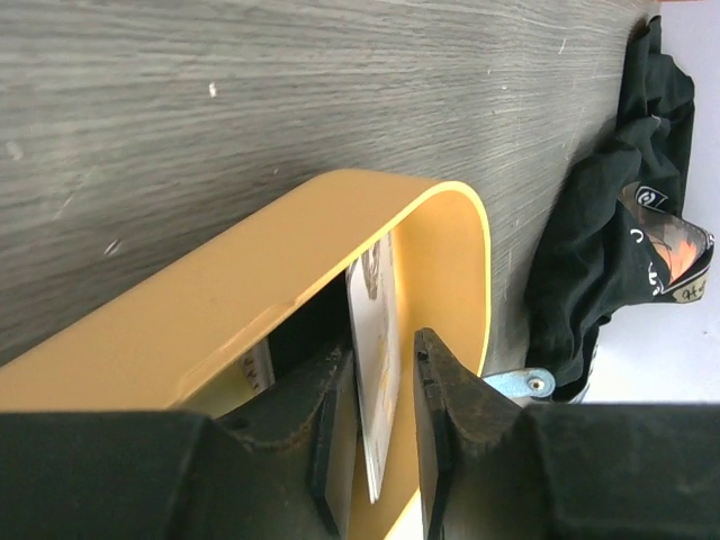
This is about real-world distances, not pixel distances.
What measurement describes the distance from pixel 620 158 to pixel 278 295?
14.56 inches

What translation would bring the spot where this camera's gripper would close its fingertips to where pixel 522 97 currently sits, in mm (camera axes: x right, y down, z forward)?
(81, -113, 111)

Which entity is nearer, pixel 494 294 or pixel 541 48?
pixel 541 48

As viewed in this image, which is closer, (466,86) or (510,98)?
(466,86)

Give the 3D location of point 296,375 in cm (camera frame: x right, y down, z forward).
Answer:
(-1.3, 2.1, 9.9)

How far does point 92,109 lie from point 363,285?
71mm

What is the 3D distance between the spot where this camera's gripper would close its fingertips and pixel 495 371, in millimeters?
215

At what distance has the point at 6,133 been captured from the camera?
0.087m

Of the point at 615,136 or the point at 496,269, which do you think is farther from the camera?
the point at 615,136

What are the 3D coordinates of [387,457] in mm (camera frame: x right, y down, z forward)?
(10, 65, 167)

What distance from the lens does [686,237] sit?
491 millimetres

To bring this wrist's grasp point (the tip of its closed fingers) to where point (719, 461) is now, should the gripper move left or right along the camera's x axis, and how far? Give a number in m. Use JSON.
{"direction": "right", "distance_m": 0.016}

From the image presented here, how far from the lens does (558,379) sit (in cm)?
32.0

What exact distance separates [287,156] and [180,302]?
0.059 meters

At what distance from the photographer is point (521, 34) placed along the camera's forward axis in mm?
241

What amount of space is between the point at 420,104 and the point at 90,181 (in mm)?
123

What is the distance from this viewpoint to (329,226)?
0.366 feet

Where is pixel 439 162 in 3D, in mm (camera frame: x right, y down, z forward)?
(34, -46, 206)

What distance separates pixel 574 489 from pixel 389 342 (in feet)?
0.433

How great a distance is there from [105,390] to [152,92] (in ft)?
0.204

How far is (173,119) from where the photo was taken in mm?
110

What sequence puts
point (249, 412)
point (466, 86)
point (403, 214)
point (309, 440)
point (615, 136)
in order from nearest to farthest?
point (309, 440) < point (249, 412) < point (403, 214) < point (466, 86) < point (615, 136)

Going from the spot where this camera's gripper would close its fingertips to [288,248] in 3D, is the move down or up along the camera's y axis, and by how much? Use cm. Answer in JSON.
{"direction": "up", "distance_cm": 2.4}

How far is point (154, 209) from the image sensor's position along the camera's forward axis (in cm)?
11.1

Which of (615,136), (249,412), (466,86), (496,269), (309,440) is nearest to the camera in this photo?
(309,440)

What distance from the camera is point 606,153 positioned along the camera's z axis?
0.369m

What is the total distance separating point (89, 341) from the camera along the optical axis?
0.293 ft
